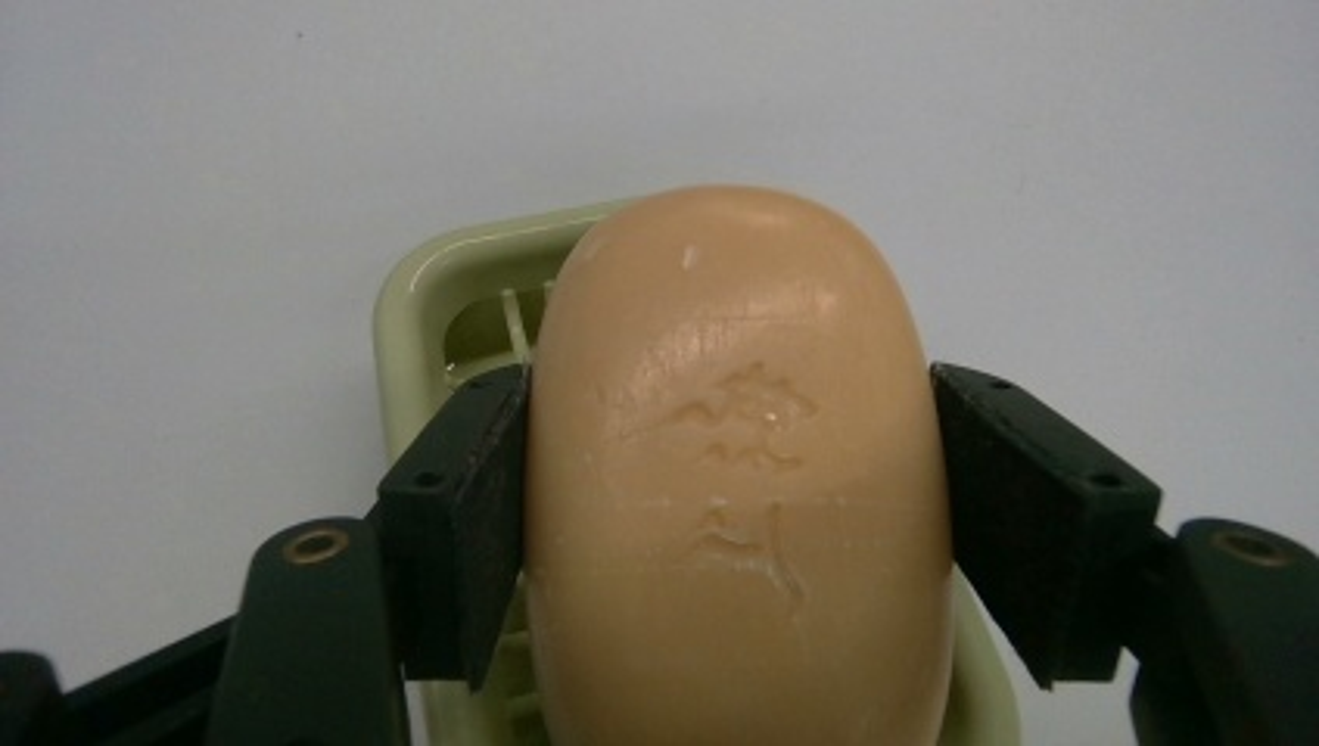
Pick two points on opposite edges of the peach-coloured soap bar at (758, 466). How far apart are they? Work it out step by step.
Physical size ≈ 5.1 cm
Edge pixels: (530, 466), (941, 466)
Size in the image = 941 - 530 = 411 px
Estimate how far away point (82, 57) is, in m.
0.18
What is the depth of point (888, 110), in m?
0.20
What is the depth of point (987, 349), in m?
0.16
